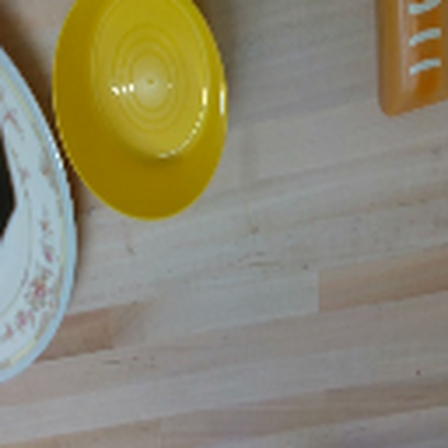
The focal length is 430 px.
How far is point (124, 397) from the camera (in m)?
0.44
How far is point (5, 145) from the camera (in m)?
0.35
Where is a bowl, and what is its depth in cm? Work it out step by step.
Position in the image: (141, 89)
Edges: (57, 110), (225, 110)
Size in pixels = 225 - 57 = 168 px
Actual size ≈ 12.1 cm
Depth = focal length · actual size / size in pixels = 430 · 12.1 / 168 = 31.0 cm
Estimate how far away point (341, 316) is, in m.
0.41
